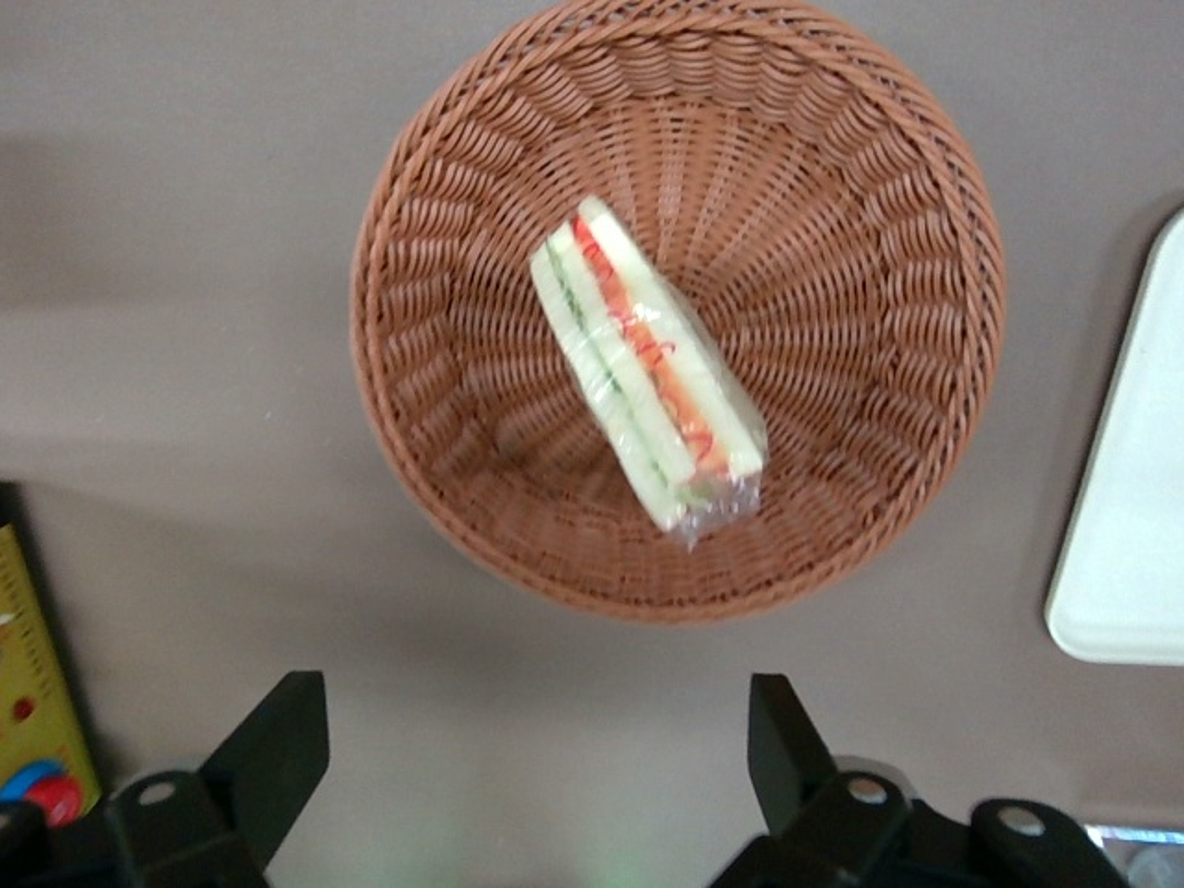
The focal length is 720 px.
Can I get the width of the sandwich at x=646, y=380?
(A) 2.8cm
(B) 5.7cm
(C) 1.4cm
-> (B) 5.7cm
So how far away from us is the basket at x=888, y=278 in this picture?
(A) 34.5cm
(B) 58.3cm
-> (A) 34.5cm
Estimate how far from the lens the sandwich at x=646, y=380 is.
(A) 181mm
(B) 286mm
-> (B) 286mm
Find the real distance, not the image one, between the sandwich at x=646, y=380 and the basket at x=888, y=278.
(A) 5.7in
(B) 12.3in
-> (A) 5.7in
